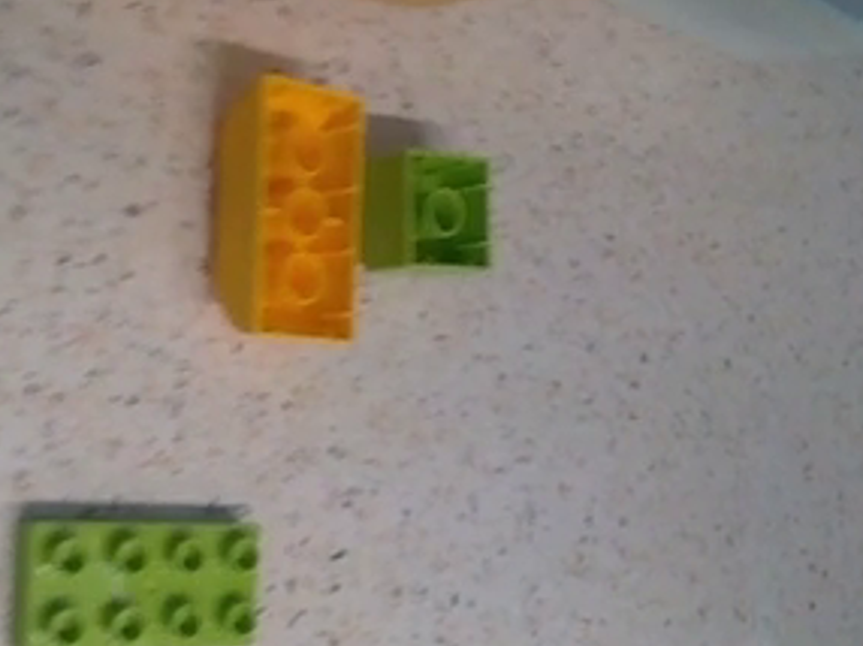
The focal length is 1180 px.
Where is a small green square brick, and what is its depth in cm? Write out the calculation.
Position in the image: (423, 221)
Edge pixels: (426, 152), (426, 267)
Apparent size = 267 - 152 = 115 px
Actual size: about 3.1 cm
Depth = focal length * actual size / apparent size = 1180 * 3.1 / 115 = 31.8 cm
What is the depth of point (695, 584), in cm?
43.1
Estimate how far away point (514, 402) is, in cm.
37.1
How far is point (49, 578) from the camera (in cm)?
26.7
